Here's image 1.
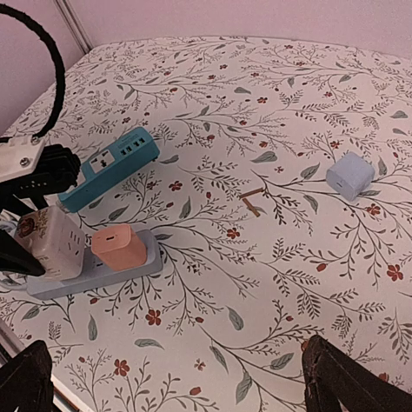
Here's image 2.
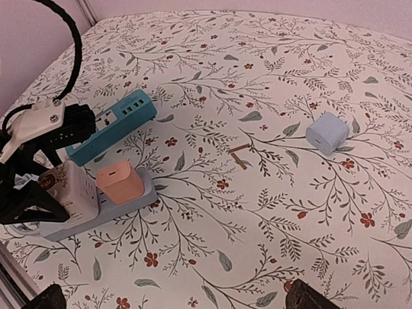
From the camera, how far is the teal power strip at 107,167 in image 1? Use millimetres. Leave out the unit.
399

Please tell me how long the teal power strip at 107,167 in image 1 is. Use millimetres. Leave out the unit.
157

